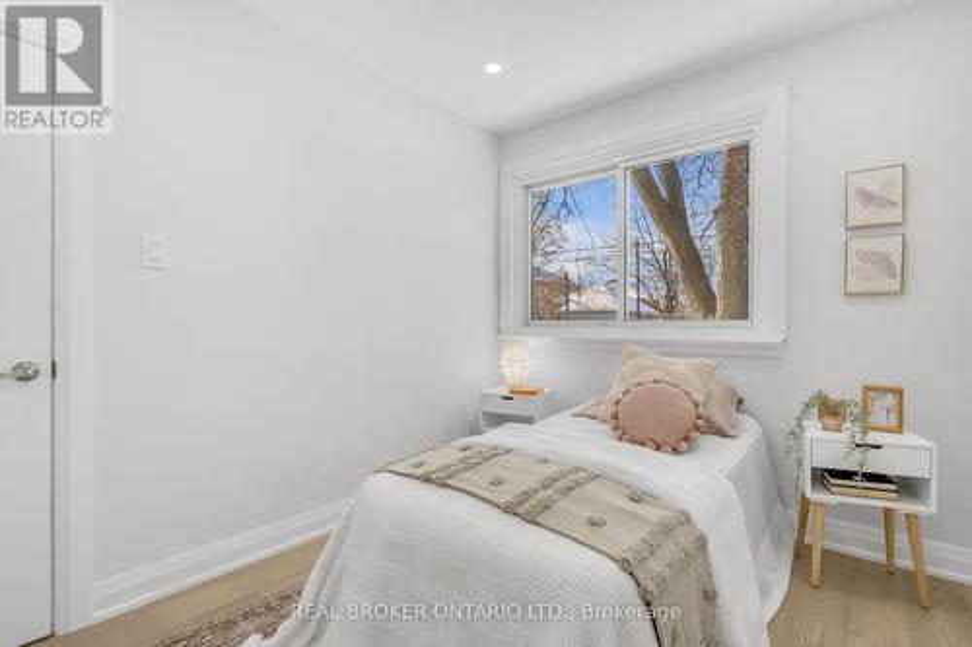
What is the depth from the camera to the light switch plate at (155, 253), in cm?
190.1
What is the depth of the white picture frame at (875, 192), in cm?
217.0
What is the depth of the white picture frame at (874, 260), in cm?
217.4
